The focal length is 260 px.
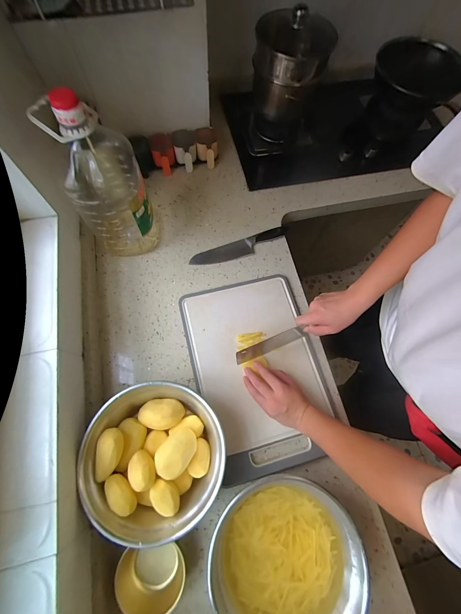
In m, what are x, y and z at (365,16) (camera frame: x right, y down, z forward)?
(0.443, -0.953, 0.837)

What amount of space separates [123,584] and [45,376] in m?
0.39

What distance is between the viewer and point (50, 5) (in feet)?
1.34

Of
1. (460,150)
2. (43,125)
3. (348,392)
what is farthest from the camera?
(348,392)

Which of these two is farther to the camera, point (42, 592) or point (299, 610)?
point (299, 610)

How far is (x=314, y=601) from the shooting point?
43.8cm

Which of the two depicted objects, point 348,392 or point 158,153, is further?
point 348,392

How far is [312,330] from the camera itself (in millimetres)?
541

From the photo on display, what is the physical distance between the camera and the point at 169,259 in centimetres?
68.9

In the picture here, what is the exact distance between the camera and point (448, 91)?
74.7cm

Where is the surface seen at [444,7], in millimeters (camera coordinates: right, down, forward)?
(718, -1008, 858)

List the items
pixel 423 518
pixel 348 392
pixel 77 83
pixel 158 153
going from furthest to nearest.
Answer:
1. pixel 348 392
2. pixel 158 153
3. pixel 77 83
4. pixel 423 518

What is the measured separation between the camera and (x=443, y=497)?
0.867ft

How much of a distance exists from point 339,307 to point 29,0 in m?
0.72

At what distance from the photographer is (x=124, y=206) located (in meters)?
0.53

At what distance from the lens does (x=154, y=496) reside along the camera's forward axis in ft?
1.49

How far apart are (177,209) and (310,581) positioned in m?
0.87

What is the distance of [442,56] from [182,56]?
0.83 metres

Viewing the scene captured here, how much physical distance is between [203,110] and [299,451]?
3.058ft

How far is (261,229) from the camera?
0.74 meters

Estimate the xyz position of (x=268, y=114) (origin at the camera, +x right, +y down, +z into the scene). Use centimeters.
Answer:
(11.2, -56.0, 74.5)

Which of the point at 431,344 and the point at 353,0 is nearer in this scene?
the point at 431,344

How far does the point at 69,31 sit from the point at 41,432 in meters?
0.74
